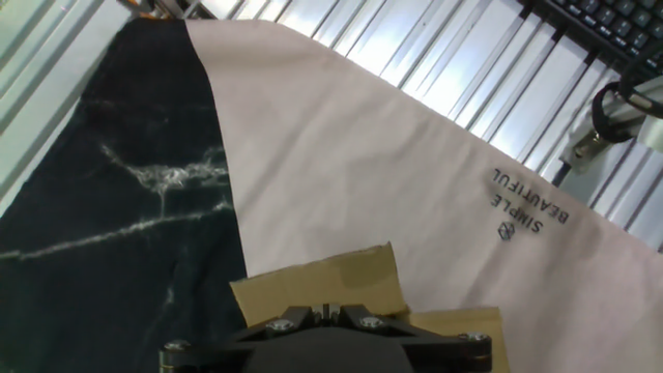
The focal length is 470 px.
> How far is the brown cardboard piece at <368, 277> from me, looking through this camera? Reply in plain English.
It's roughly 298 mm from the lens.
